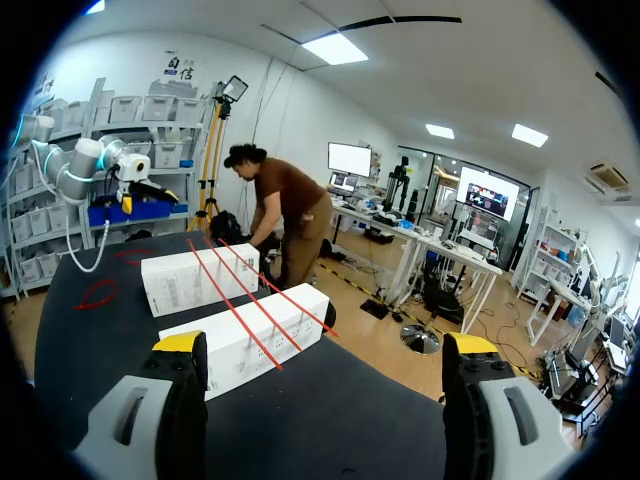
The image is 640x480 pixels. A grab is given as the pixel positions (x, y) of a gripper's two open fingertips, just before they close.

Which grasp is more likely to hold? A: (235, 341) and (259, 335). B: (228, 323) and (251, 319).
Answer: B

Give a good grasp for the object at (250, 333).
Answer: [[232, 326], [251, 319]]

